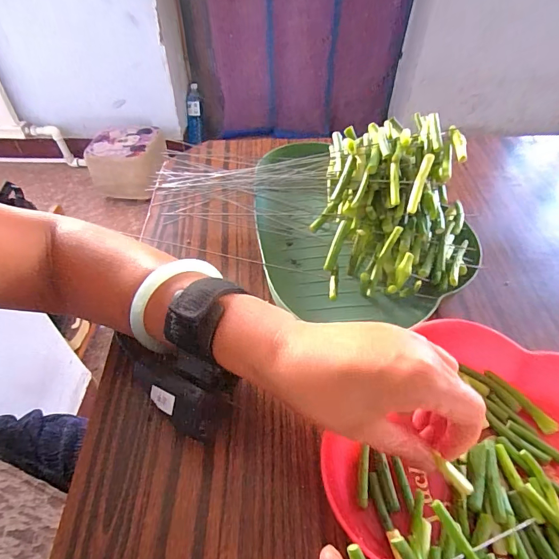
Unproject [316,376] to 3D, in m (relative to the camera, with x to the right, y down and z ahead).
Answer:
(0.019, 0.050, 0.201)

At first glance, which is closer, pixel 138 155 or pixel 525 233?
pixel 525 233

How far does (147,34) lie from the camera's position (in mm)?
1610

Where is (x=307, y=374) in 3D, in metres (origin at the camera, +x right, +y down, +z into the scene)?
(0.014, 0.049, 0.202)

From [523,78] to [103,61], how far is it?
178.4 centimetres

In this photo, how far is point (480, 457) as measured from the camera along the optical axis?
24.9 centimetres

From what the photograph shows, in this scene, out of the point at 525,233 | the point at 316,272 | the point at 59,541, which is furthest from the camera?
the point at 525,233

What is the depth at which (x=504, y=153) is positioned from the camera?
0.508 metres

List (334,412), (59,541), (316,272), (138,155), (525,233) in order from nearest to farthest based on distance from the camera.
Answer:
1. (334,412)
2. (59,541)
3. (316,272)
4. (525,233)
5. (138,155)

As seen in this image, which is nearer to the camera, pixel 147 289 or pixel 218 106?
pixel 147 289

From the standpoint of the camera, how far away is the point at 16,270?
24.6cm

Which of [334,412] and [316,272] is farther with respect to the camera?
[316,272]

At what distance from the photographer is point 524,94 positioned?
1711 millimetres

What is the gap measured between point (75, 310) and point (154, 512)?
0.147 m

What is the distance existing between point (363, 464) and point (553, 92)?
2009 millimetres

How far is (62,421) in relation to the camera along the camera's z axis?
46.9 cm

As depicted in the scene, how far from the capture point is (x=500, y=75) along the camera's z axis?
1682mm

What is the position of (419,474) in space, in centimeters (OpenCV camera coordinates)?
(9.0, 12.5, 25.1)

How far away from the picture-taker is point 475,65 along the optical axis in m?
1.720

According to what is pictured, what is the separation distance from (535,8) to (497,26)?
12.7cm

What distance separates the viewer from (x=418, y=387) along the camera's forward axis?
0.192 m

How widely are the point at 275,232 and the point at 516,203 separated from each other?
282mm

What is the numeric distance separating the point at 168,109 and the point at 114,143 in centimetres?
33.3
